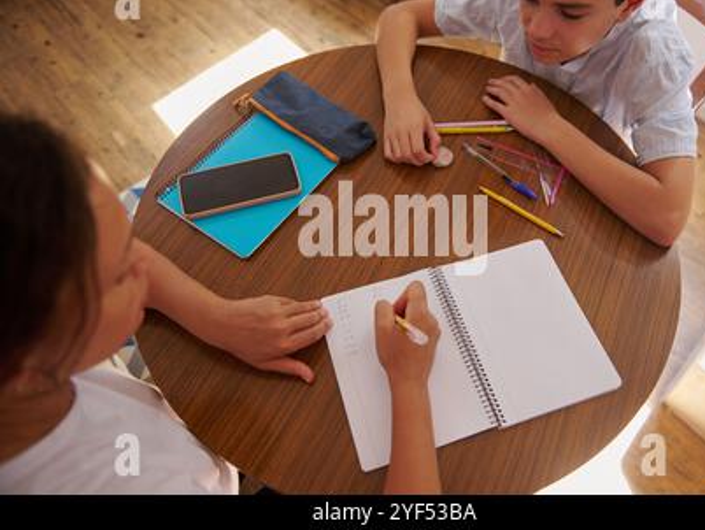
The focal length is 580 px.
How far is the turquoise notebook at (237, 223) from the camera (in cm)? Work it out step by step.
Edge pixels: (292, 133), (200, 231)
True size across the view: about 21.7 cm
Size in pixels = sqrt((292 - 200)^2 + (231 - 133)^2) = 134 px
Depth = focal length * true size / size in pixels = 580 * 21.7 / 134 = 93.9 cm
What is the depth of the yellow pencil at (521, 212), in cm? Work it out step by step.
Edge pixels: (479, 187), (563, 236)
True size across the view: about 15.3 cm
Size in pixels = sqrt((563 - 479)^2 + (236 - 187)^2) = 97 px
Depth = focal length * true size / size in pixels = 580 * 15.3 / 97 = 91.5 cm
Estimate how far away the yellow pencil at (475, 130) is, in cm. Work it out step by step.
Edge pixels: (437, 131), (513, 129)
True size across the view: about 13.0 cm
Size in pixels = sqrt((513 - 437)^2 + (131 - 129)^2) = 76 px
Depth = focal length * true size / size in pixels = 580 * 13.0 / 76 = 99.2 cm
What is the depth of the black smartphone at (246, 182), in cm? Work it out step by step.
Edge pixels: (180, 199), (298, 174)
True size across the view: about 19.1 cm
Size in pixels = sqrt((298 - 180)^2 + (199 - 174)^2) = 121 px
Depth = focal length * true size / size in pixels = 580 * 19.1 / 121 = 91.6 cm
